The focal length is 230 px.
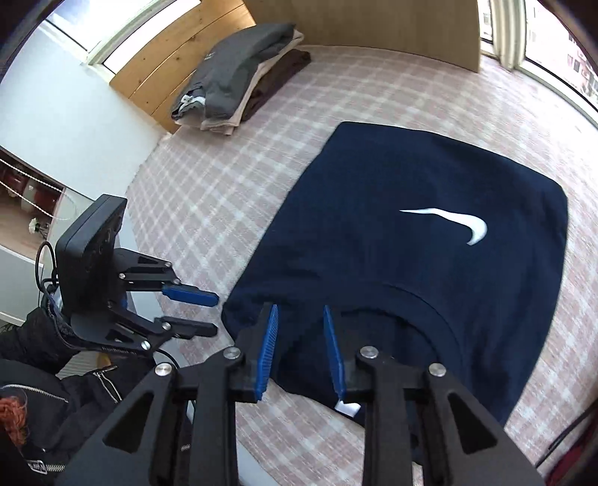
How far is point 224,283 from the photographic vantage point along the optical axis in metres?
0.20

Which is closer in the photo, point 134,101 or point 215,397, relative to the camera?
point 215,397

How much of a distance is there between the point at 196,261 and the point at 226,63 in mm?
305

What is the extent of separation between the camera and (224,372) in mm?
66

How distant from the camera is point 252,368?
0.07 m

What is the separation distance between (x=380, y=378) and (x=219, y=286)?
0.574ft

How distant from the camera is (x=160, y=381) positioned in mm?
58

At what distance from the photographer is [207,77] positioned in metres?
0.27

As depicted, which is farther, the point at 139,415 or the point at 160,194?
the point at 160,194

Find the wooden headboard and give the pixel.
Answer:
[179, 56]

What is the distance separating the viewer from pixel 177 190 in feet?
0.96

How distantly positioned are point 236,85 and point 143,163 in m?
0.32

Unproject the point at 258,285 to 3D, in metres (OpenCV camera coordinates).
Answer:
(-0.035, 0.031, 0.190)

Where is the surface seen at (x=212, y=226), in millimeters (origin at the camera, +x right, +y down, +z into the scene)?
(-94, -24, 232)

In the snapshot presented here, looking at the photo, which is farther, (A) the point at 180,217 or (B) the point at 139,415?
(A) the point at 180,217

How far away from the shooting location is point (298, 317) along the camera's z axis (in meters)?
0.17

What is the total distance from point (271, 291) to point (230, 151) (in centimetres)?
19.4

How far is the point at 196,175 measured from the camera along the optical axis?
283 millimetres
